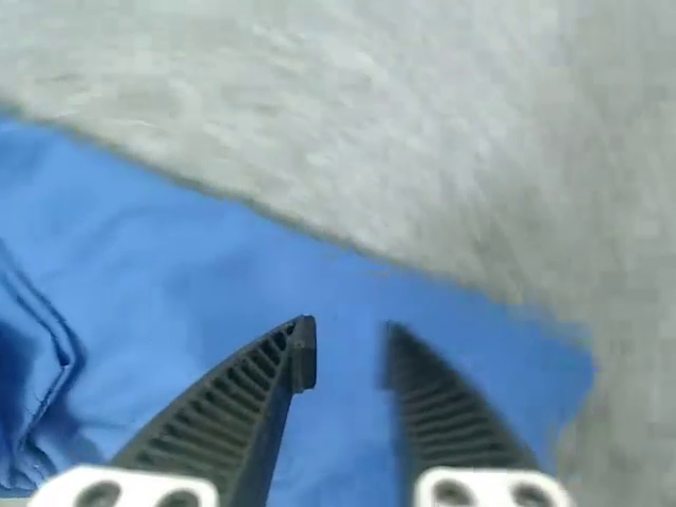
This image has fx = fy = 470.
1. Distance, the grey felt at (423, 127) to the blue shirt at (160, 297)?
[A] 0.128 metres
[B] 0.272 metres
A
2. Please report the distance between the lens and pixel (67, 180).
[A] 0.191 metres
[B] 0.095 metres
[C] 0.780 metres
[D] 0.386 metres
A
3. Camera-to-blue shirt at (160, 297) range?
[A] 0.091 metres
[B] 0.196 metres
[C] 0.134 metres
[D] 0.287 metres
B
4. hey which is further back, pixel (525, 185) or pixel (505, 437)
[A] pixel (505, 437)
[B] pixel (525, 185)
B
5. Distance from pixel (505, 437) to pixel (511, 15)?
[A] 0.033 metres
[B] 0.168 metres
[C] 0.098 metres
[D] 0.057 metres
B
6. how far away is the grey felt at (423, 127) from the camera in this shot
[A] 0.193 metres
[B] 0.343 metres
A
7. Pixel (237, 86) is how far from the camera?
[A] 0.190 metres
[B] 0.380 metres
A
